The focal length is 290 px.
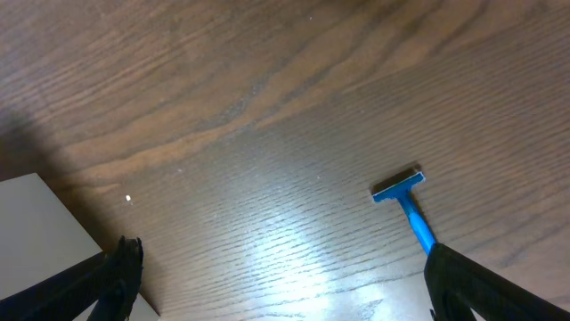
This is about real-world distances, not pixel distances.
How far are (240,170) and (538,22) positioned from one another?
0.241m

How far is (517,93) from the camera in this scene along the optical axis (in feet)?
0.678

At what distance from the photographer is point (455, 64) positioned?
208 mm

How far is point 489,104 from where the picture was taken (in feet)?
0.692

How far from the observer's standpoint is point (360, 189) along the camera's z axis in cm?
23.8

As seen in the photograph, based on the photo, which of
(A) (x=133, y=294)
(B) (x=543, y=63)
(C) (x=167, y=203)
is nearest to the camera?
(A) (x=133, y=294)

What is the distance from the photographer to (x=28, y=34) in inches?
9.79

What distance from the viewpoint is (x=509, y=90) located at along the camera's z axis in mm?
207

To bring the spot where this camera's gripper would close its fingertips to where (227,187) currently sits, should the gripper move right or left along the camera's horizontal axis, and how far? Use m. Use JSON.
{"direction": "left", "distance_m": 0.048}

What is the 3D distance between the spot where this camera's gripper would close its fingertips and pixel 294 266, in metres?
0.178

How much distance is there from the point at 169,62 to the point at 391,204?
21.7 cm

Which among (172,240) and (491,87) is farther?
(172,240)

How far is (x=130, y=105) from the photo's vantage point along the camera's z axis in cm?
25.0

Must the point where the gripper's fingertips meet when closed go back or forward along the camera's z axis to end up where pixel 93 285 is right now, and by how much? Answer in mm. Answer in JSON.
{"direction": "back", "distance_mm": 22}

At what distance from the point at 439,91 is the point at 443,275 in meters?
0.169

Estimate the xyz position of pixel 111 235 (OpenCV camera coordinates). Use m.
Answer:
(-0.167, 0.075, 0.281)

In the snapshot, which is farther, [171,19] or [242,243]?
[242,243]

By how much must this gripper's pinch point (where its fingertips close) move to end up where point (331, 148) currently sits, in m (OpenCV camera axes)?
(0.040, -0.044, 0.139)

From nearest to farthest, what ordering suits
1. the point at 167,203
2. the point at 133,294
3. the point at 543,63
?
1. the point at 133,294
2. the point at 543,63
3. the point at 167,203

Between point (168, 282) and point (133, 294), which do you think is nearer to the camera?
point (133, 294)

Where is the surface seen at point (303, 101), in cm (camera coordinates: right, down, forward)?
(1.7, -4.6, 22.9)

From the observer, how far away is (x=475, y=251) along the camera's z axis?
0.771 feet

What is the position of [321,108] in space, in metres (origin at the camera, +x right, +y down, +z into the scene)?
(0.031, -0.040, 0.228)

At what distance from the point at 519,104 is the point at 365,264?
17.0 centimetres

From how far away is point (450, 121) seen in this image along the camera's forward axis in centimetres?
21.7

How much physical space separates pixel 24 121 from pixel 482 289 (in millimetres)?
357

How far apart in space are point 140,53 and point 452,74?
0.808 ft
